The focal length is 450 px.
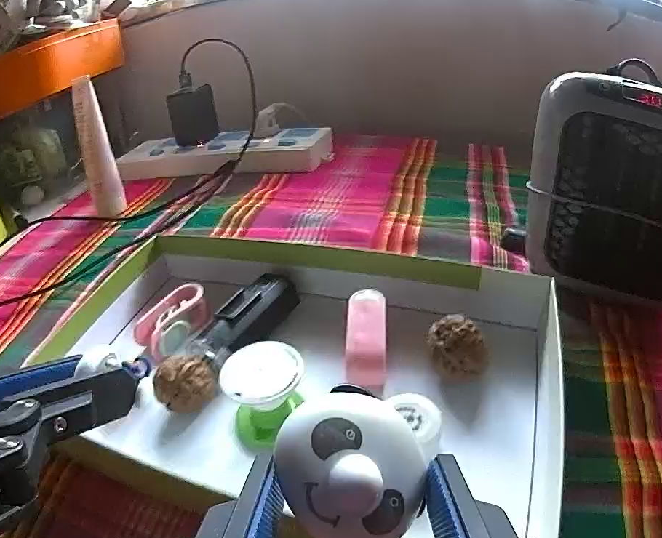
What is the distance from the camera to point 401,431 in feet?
0.355

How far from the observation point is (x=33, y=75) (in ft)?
1.368

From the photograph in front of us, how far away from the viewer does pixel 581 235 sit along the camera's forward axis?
22.2 cm

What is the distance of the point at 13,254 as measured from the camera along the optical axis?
38.4 cm

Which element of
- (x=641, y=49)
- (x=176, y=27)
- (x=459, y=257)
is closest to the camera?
(x=459, y=257)

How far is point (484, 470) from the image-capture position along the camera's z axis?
159mm

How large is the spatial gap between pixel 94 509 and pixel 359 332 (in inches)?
5.75

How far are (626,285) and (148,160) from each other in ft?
1.564

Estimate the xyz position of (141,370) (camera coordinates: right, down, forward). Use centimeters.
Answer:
(-9.7, 4.8, 20.9)

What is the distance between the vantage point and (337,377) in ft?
0.682

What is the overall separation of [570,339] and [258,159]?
1.099 ft

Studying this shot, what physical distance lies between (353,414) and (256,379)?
71mm

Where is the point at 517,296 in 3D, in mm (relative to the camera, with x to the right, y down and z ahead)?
(95, 12, 215)

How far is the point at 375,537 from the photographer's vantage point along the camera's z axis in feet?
0.315

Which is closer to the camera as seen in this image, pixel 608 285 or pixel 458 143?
pixel 608 285

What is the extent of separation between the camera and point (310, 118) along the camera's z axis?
0.583 m

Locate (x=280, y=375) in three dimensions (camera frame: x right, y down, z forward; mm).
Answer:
(-20, 41, 170)

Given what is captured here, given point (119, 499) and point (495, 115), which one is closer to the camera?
point (119, 499)

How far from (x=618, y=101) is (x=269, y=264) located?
21.2cm

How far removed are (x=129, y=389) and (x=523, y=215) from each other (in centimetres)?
31.2

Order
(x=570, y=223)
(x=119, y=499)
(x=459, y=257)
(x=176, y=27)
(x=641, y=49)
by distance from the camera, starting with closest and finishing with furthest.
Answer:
(x=119, y=499)
(x=570, y=223)
(x=459, y=257)
(x=641, y=49)
(x=176, y=27)

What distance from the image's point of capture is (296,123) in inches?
20.46

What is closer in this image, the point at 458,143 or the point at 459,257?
the point at 459,257
